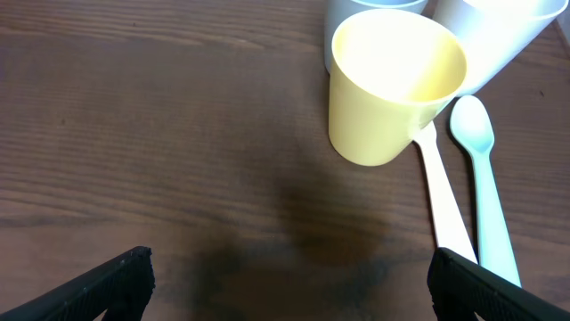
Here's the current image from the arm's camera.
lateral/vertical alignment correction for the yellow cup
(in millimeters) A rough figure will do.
About 79 millimeters right and 42 millimeters up.

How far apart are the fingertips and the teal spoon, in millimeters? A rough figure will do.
roughly 208 millimeters

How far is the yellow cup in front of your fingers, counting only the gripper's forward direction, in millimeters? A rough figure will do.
Close to 140 millimeters.

